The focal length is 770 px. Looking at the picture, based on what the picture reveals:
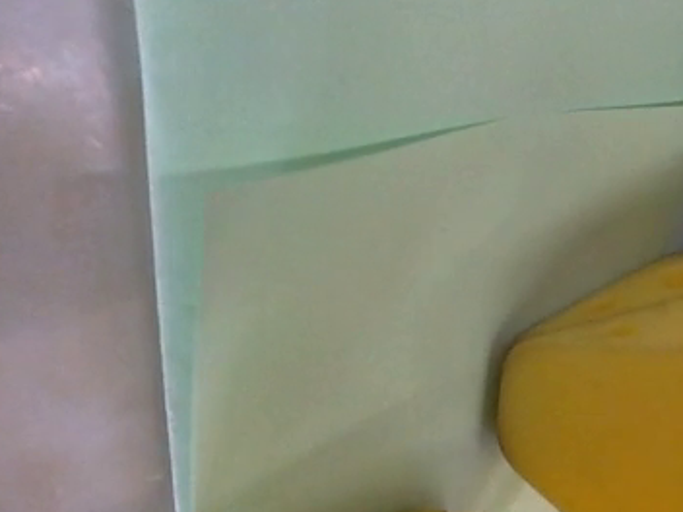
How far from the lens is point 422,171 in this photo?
0.080 metres

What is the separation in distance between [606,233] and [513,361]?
23 millimetres

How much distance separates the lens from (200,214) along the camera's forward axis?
0.225ft

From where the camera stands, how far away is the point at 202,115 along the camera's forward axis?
67mm

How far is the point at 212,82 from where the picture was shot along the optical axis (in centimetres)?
6.7

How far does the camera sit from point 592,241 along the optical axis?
0.318 ft

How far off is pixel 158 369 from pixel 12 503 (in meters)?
0.015

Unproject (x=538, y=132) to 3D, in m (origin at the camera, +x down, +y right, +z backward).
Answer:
(-0.014, 0.023, -0.088)

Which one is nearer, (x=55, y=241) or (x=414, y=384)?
(x=55, y=241)

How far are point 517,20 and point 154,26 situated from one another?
40 mm

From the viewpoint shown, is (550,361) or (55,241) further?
(550,361)

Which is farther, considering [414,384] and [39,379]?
[414,384]

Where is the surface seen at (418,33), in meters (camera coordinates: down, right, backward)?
(-0.022, 0.008, -0.077)

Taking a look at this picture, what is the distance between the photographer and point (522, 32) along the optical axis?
8.4cm

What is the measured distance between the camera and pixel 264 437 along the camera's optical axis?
0.075m

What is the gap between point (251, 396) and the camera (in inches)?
2.91

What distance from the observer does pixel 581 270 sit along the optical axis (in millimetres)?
97

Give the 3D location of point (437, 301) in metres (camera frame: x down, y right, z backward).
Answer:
(0.005, 0.011, -0.084)

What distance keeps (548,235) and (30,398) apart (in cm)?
5.9

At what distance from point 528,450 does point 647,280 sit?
30 millimetres
